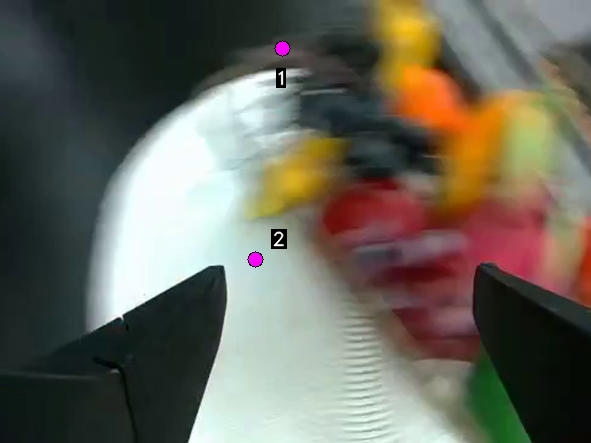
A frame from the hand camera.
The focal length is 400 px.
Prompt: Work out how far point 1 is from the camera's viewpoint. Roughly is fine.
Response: Around 0.37 m.

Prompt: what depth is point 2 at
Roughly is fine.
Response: Around 0.31 m.

